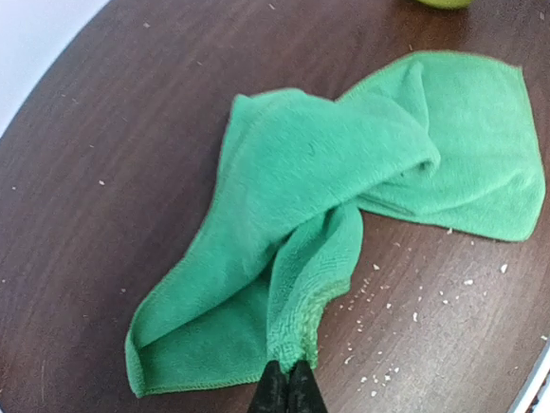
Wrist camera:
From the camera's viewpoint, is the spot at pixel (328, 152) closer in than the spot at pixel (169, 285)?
Yes.
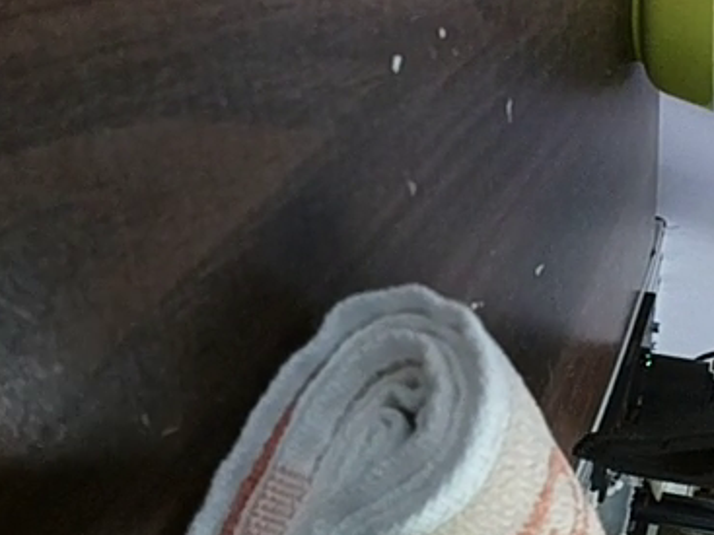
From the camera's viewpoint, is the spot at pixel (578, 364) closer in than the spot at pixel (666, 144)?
Yes.
